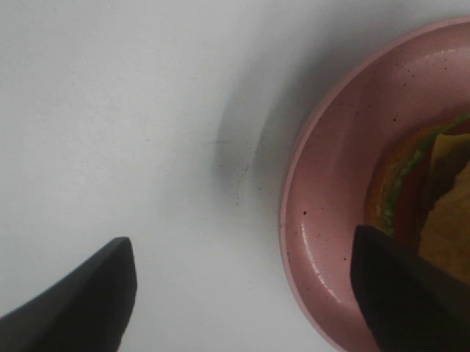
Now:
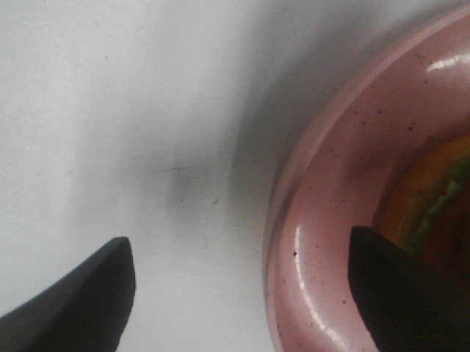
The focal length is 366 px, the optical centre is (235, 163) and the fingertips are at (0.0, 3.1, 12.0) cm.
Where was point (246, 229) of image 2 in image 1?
[268, 192]
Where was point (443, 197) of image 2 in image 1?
[411, 161]
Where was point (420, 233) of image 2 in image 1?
[395, 189]
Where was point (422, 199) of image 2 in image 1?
[398, 165]
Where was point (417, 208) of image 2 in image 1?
[394, 172]
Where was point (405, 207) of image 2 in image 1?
[386, 172]
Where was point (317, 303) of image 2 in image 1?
[322, 257]
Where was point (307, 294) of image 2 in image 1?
[313, 248]
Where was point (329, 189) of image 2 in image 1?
[332, 162]
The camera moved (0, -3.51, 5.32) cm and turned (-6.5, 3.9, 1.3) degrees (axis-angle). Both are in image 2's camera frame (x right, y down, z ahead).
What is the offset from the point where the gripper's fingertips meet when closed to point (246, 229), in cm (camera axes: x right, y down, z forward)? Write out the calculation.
In image 1: (268, 192)
Lens distortion: small
With the camera's turn undone = (268, 192) rotated by (6.5, -3.9, -1.3) degrees = (243, 150)
Shift in y = 150 - 229 = -79 px
Pixels from centre = 150 - 163 = -13 px
Depth = (focal length × move down - pixels from centre × move ahead) / shift = (366 × (-3.51) - (-13) × 5.32) / (-79) = (-1284.66 - (-69.16)) / (-79) = -1215.5 / (-79) = 15.4 cm
Right of the camera = (x - centre x) × depth / focal length = (246 - 235) × 15.4 / 366 = 0.5 cm
Down from the camera = (y - centre y) × depth / focal length = (229 - 163) × 15.4 / 366 = 2.8 cm
From the fingertips = (right, down, depth) - fingertips = (0.5, 2.8, 15.4) - (0.0, 3.1, 12.0) = (0.5, -0.3, 3.4) cm
Would closing now pinch that exact spot? no
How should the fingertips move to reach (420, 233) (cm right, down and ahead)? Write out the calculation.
In image 1: (395, 189)
Lens distortion: small
With the camera's turn undone = (395, 189) rotated by (6.5, -3.9, -1.3) degrees = (366, 144)
Shift in y = 144 - 233 = -89 px
Pixels from centre = 144 - 163 = -19 px
Depth = (focal length × move down - pixels from centre × move ahead) / shift = (366 × (-3.51) - (-19) × 5.32) / (-89) = (-1284.66 - (-101.08)) / (-89) = -1183.58 / (-89) = 13.3 cm
Right of the camera = (x - centre x) × depth / focal length = (420 - 235) × 13.3 / 366 = 6.7 cm
Down from the camera = (y - centre y) × depth / focal length = (233 - 163) × 13.3 / 366 = 2.5 cm
From the fingertips = (right, down, depth) - fingertips = (6.7, 2.5, 13.3) - (0.0, 3.1, 12.0) = (6.7, -0.6, 1.3) cm
Would closing now pinch that exact spot? no
